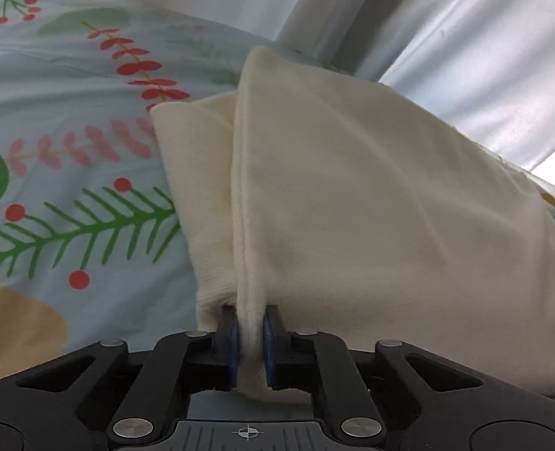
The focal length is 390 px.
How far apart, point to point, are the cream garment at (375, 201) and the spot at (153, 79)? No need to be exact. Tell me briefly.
Just about 7 inches.

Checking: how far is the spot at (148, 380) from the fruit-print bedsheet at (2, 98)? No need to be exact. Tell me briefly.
9 inches

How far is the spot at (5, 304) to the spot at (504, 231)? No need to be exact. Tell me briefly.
Close to 13 inches.

